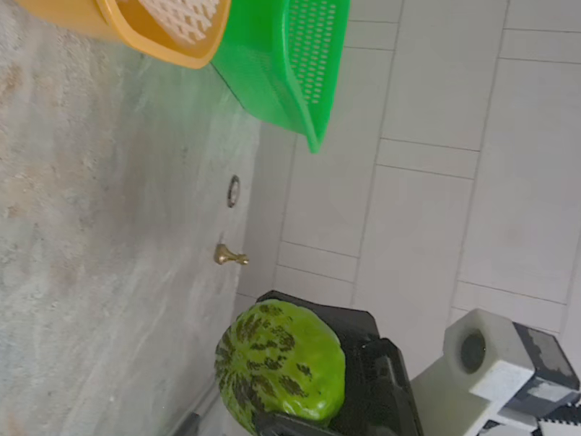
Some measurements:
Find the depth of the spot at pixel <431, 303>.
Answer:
77.6 centimetres.
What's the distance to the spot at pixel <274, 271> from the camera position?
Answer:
80.9 centimetres.
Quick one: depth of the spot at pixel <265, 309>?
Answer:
29.1 centimetres.
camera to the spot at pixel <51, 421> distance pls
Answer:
29.5 centimetres.
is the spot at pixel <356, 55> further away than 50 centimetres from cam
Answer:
Yes.
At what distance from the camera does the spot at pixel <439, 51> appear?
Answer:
73.5 centimetres.
